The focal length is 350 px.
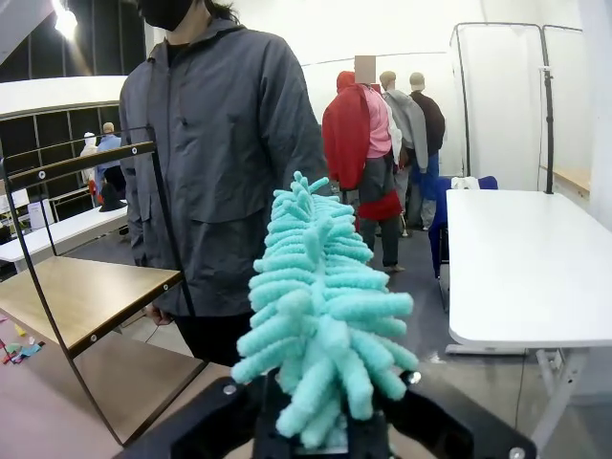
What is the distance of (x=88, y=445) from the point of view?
1.091 feet

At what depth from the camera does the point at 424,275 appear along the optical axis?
2.376m

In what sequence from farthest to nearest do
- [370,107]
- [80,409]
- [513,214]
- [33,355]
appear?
1. [370,107]
2. [513,214]
3. [33,355]
4. [80,409]

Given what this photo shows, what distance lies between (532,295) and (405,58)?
5.021m

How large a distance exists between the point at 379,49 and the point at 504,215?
457.1 cm

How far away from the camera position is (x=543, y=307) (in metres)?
0.521

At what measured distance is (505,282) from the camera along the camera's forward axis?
62.6 centimetres

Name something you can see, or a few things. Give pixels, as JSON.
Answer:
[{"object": "duster", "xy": [320, 297]}]

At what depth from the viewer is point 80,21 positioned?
13.877 ft

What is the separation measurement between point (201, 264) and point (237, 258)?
0.073m

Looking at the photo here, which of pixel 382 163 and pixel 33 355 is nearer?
pixel 33 355

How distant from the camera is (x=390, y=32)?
4.477 meters

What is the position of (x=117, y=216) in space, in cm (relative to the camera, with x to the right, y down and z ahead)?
(-108.9, -13.3, 178.8)

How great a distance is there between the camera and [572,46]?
2137mm

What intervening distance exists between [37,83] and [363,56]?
5275 mm

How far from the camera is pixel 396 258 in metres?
2.351

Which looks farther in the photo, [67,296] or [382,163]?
[382,163]

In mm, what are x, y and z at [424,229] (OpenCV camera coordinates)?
(1167, -104, 3246)
